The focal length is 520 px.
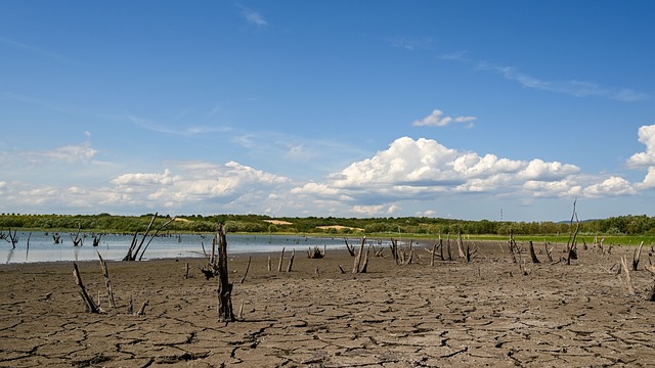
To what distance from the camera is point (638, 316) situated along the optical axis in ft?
29.9

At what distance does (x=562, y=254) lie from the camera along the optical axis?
28516 mm

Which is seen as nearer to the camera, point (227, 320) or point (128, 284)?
point (227, 320)

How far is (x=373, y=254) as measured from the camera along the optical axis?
96.7 ft

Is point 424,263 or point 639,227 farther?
point 639,227

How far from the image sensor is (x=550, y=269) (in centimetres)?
1892

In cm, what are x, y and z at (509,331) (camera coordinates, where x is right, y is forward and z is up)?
(269, 775, -219)

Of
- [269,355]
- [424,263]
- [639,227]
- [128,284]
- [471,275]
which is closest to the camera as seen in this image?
[269,355]

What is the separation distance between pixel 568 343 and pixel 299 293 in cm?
633

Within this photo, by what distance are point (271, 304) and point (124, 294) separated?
3642 mm

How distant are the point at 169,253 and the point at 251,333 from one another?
25615 millimetres

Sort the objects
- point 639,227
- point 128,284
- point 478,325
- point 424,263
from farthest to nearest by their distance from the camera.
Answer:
point 639,227, point 424,263, point 128,284, point 478,325

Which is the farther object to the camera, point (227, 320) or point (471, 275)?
point (471, 275)

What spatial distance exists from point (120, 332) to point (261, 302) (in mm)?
3586

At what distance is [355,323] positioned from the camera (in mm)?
8406

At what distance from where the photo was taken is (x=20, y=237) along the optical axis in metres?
51.3

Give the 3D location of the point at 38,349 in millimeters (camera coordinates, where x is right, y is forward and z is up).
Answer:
(-3636, 6566, -2079)

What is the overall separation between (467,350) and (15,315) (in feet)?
24.2

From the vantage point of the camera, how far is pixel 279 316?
9.01 meters

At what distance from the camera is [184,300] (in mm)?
10883

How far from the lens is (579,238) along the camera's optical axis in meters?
45.9

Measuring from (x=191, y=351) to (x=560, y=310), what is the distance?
22.3 ft

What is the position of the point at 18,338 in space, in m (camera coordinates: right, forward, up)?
(-4.19, 7.10, -2.11)
